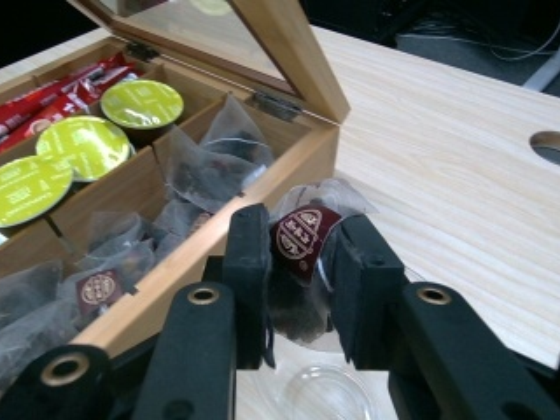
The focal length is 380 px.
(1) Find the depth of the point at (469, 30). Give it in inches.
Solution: Roughly 76.9 in from the viewpoint.
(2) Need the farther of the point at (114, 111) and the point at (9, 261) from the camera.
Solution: My answer is the point at (114, 111).
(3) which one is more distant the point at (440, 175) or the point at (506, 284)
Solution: The point at (440, 175) sits farther back.
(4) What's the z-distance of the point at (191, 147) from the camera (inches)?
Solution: I'd say 8.3 in.
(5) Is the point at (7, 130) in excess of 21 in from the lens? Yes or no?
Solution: No.
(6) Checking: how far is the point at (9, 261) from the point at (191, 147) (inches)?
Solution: Around 4.2 in, point to point.
